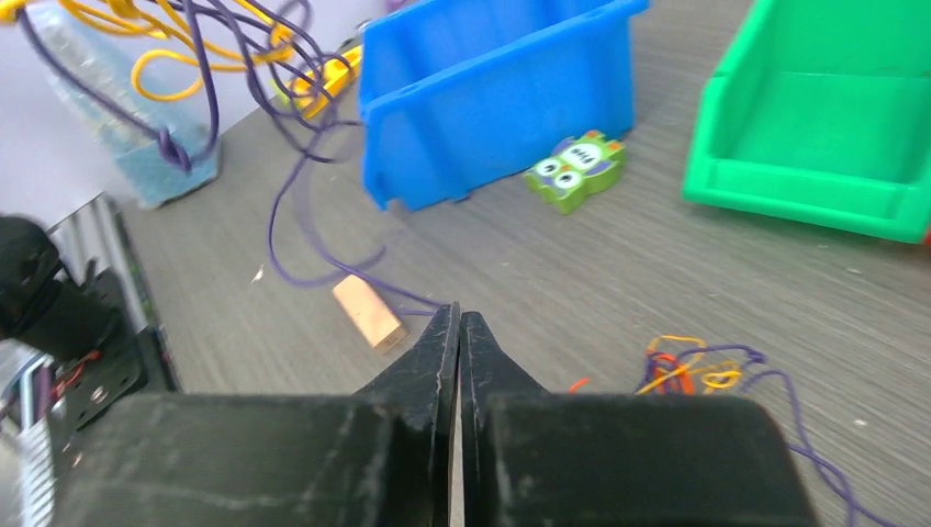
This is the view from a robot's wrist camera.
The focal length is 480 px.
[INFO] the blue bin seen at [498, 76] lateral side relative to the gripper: right
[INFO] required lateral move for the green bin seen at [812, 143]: right
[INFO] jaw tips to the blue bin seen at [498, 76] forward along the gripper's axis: 9 inches
